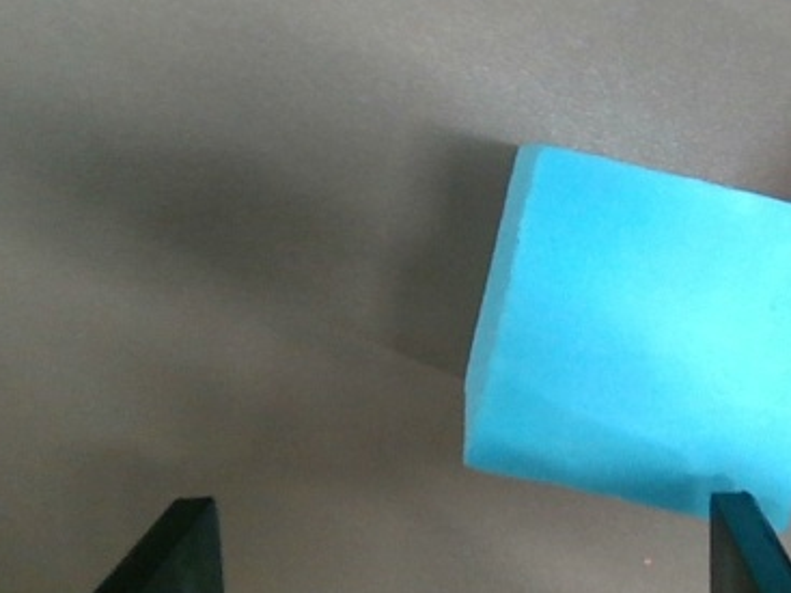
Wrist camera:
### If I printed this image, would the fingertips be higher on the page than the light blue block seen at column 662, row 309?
no

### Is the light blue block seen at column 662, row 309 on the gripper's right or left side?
right

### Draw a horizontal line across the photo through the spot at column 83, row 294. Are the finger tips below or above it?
below

